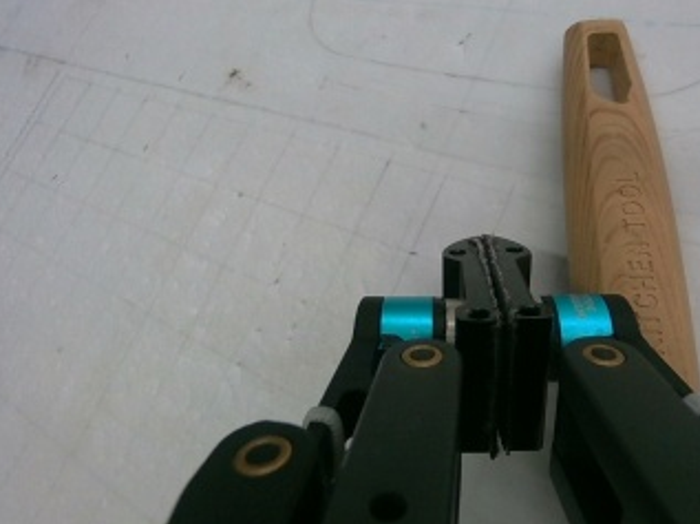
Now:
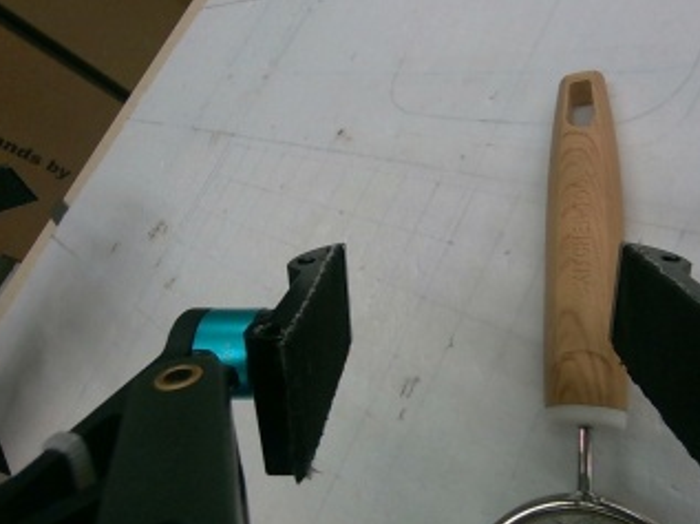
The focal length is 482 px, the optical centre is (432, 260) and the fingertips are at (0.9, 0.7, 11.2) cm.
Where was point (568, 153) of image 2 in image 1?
[603, 141]
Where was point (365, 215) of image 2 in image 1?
[278, 201]
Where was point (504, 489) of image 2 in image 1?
out of view
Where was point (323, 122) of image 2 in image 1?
[206, 56]
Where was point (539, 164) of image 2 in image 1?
[540, 146]
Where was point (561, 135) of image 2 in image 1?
[587, 112]
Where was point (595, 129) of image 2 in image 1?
[635, 107]
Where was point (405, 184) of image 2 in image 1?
[337, 159]
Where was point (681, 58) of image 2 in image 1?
out of view
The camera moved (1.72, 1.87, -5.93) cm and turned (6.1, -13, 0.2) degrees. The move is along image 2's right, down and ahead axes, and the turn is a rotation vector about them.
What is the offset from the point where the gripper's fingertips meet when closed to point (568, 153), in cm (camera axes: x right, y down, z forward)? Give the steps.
Same point in image 1: (603, 141)
Lens distortion: small
With the camera's turn undone = (603, 141) rotated by (-6.1, 13, -0.2) degrees = (733, 183)
Shift in x = 733 - 568 = 165 px
Pixels from centre = 733 - 432 = 301 px
Depth = (focal length * move right - pixels from centre * move ahead) / shift = (482 * 1.72 - 301 * (-5.93)) / 165 = (829.04 - (-1784.93)) / 165 = 2613.97 / 165 = 15.8 cm
Right of the camera = (x - centre x) * depth / focal length = (568 - 432) * 15.8 / 482 = 4.5 cm
Down from the camera = (y - centre y) * depth / focal length = (153 - 260) * 15.8 / 482 = -3.5 cm
From the fingertips = (right, down, depth) - fingertips = (4.5, -3.5, 15.8) - (0.9, 0.7, 11.2) = (3.6, -4.2, 4.6) cm
Between the fingers? no
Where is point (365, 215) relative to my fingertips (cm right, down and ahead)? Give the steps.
Same point in image 1: (278, 201)
Lens distortion: small
With the camera's turn undone = (278, 201) rotated by (-6.1, 13, -0.2) degrees = (393, 255)
Shift in y = 255 - 215 = 40 px
Pixels from centre = 255 - 260 = -5 px
Depth = (focal length * move down - pixels from centre * move ahead) / shift = (482 * 1.87 - (-5) * (-5.93)) / 40 = (901.34 - 29.65) / 40 = 871.69 / 40 = 21.8 cm
Right of the camera = (x - centre x) * depth / focal length = (365 - 432) * 21.8 / 482 = -3.0 cm
Down from the camera = (y - centre y) * depth / focal length = (215 - 260) * 21.8 / 482 = -2.0 cm
From the fingertips = (right, down, depth) - fingertips = (-3.0, -2.0, 21.8) - (0.9, 0.7, 11.2) = (-3.9, -2.7, 10.6) cm
Between the fingers? no
